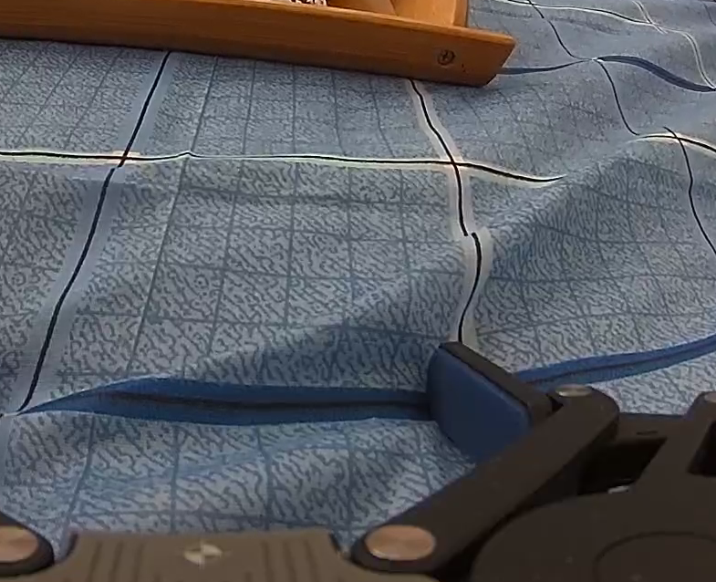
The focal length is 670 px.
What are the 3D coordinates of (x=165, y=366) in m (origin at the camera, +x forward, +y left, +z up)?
(0.145, 0.041, -0.017)

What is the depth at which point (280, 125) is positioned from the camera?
234 millimetres

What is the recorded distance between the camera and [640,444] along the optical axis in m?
0.084

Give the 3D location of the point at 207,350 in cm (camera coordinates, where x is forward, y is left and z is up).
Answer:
(15.0, 3.3, -1.4)

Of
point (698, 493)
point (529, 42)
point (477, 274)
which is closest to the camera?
point (698, 493)

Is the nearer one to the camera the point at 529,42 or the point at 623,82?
the point at 623,82

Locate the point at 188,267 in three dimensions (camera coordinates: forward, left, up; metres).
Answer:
(0.167, 0.042, 0.006)

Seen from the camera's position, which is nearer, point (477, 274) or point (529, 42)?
point (477, 274)

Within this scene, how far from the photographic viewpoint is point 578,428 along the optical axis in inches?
3.36

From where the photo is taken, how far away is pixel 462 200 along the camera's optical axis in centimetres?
21.6

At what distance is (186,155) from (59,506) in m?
0.121

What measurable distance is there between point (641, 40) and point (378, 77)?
20.7 centimetres

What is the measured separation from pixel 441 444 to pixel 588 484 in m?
0.056

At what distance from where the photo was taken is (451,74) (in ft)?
0.948

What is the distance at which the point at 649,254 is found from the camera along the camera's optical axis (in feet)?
0.669

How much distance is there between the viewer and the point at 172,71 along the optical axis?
25.3 centimetres

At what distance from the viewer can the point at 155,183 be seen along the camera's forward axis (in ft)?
0.617

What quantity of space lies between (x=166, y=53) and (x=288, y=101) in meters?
0.063

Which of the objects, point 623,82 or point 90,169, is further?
point 623,82

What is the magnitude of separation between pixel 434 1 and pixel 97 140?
7.47 inches

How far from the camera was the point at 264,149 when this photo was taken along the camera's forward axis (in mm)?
219

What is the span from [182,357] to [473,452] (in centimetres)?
6.7

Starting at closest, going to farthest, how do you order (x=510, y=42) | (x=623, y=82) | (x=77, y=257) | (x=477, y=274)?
(x=77, y=257)
(x=477, y=274)
(x=510, y=42)
(x=623, y=82)
